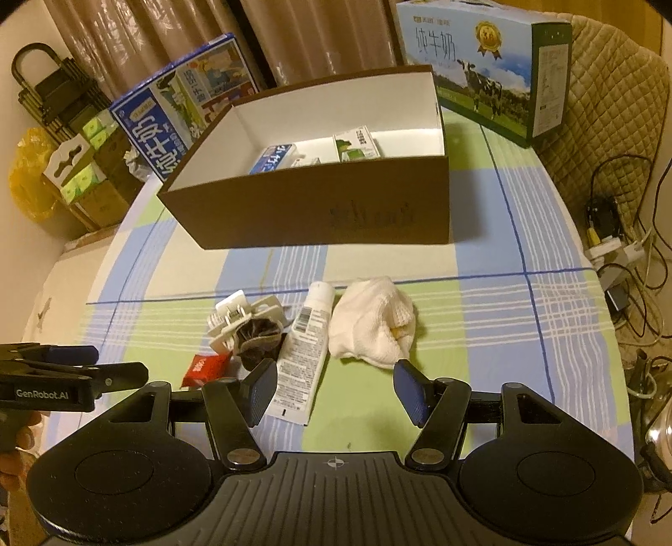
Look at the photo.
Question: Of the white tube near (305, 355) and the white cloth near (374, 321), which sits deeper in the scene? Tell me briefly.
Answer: Looks like the white tube.

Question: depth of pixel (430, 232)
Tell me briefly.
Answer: 32.0 cm.

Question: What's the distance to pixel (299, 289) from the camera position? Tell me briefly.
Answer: About 35.5 cm.

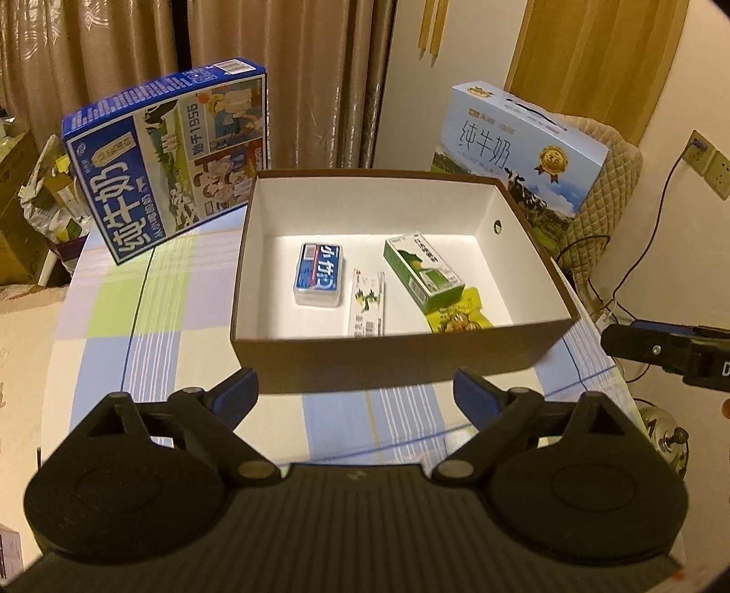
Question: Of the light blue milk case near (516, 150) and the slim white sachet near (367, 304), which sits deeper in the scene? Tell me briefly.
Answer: Looks like the light blue milk case.

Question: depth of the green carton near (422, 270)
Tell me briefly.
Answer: 42.9 cm.

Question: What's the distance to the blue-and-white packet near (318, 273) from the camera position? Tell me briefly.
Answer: About 41.5 cm.

